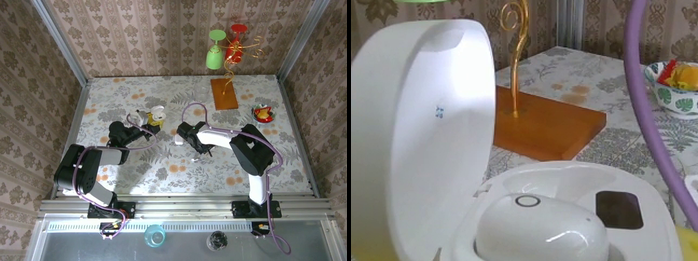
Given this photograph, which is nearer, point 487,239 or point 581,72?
point 487,239

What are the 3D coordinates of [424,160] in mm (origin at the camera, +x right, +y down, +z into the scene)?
(-18, 6, 81)

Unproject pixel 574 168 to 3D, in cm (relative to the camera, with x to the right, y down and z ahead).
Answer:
(1.1, 0.9, 9.6)

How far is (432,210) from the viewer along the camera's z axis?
7.8 centimetres

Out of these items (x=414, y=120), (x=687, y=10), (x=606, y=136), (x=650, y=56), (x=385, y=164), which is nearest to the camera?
(x=385, y=164)

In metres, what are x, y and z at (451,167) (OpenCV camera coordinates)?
(-0.015, 0.008, 0.091)

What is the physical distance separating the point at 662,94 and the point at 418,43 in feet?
1.72

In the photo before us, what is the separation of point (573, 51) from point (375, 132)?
812mm

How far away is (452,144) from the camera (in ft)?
0.30

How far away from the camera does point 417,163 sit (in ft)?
0.26

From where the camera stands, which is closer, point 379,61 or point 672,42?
point 379,61

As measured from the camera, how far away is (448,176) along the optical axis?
0.09 meters

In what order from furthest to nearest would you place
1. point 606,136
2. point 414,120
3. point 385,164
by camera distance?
point 606,136 > point 414,120 > point 385,164

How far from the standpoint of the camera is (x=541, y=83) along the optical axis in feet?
2.25

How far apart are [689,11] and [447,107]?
0.75 metres

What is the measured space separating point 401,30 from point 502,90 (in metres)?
0.56

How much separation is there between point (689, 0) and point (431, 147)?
75.2 cm

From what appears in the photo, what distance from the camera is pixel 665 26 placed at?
771mm

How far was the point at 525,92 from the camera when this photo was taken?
659 mm

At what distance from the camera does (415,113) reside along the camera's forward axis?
0.08m

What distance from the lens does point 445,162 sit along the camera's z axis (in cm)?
8.9

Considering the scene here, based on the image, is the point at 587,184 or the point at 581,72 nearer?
the point at 587,184

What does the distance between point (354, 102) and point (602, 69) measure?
0.72 metres
